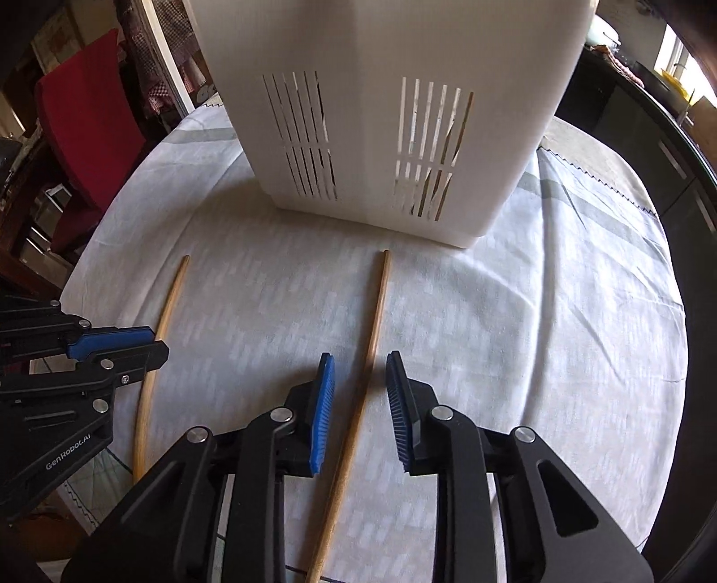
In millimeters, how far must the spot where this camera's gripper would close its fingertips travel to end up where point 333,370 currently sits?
18

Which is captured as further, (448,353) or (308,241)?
(308,241)

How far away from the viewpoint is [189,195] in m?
0.182

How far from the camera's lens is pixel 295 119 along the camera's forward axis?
0.315 ft

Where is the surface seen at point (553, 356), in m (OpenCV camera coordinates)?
(0.111, 0.034, 0.124)

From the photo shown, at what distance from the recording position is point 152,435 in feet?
0.379

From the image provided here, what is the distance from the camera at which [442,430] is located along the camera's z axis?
0.071m

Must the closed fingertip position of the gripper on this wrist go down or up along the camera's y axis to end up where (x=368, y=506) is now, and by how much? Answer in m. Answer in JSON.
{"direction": "down", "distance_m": 0.063}

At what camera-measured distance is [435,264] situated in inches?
5.81

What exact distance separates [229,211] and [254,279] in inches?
2.42

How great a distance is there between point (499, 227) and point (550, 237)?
0.139 feet

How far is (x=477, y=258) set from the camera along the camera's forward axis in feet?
0.486

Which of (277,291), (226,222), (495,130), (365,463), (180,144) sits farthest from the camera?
(180,144)

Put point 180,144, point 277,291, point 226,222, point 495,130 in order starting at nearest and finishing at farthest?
1. point 495,130
2. point 277,291
3. point 226,222
4. point 180,144

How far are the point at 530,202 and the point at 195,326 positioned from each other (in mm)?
237

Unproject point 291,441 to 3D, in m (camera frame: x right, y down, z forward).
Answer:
(-0.018, 0.042, 0.070)

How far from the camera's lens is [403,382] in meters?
0.093

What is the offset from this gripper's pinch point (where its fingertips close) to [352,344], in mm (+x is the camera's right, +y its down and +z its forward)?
(-3, -13, 4)

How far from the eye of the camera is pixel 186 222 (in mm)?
171

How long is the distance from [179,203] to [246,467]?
20.6 cm

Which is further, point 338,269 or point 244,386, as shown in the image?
point 338,269

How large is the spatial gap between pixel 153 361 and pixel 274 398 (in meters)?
0.074

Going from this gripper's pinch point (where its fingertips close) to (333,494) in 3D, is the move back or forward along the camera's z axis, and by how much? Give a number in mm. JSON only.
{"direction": "back", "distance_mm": 24}

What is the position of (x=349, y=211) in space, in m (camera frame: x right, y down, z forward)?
(-0.004, -0.047, 0.149)

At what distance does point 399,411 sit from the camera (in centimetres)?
8.5

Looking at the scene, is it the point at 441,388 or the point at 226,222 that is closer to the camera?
the point at 441,388

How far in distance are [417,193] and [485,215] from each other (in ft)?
0.113
